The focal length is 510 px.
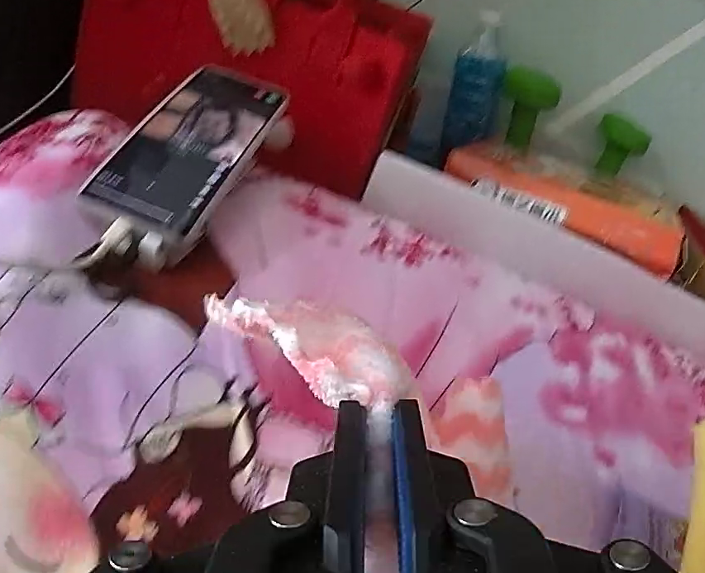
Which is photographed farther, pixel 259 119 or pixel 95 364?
pixel 259 119

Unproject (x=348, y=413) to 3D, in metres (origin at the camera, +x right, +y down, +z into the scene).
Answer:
(-0.001, 0.029, 0.113)

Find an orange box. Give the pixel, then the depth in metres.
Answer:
[572, 209], 0.416 metres

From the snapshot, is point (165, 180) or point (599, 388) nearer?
point (165, 180)

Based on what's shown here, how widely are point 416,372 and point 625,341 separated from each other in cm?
21.0

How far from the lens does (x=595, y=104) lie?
601 mm

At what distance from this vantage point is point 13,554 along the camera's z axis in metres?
0.124

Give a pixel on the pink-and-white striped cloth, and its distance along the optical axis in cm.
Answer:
(324, 350), 12.7 cm

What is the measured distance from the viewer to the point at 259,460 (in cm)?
19.7

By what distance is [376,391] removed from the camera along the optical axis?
0.121 m

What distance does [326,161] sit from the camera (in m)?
0.400

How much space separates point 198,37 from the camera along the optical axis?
0.366 m

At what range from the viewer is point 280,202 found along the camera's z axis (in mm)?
347

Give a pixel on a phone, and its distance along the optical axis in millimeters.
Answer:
(183, 164), 284 millimeters

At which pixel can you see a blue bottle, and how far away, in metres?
(477, 89), 0.573 metres

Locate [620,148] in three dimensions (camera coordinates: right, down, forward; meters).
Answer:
(0.346, -0.179, 0.577)

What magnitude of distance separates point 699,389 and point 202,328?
1.274 ft

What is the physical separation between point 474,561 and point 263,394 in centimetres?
16.2

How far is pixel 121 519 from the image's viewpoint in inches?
6.07

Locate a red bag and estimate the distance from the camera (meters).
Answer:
[241, 64], 0.378 meters

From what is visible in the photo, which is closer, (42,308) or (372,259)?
(42,308)

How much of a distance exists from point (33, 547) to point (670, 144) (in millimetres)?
789
